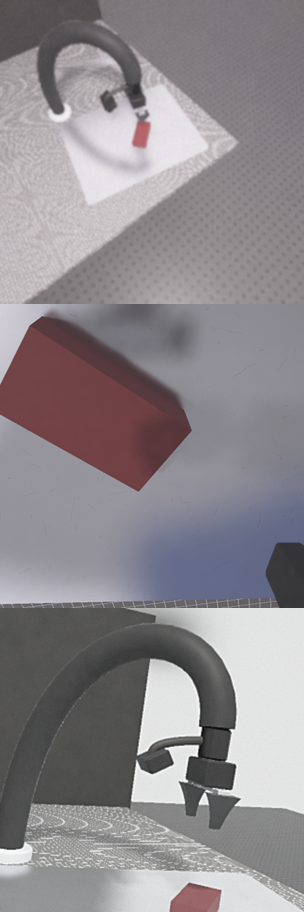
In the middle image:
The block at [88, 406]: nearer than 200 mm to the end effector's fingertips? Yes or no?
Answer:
yes
